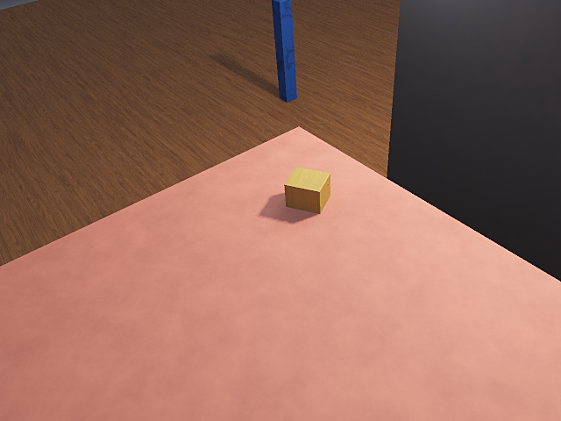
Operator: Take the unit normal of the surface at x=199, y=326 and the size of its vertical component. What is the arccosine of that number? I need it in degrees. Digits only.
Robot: 0
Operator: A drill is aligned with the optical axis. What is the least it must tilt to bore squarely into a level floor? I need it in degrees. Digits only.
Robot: 50
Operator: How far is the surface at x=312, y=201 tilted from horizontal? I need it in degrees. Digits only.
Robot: 90
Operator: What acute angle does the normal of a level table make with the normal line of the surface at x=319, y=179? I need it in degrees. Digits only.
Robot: 1
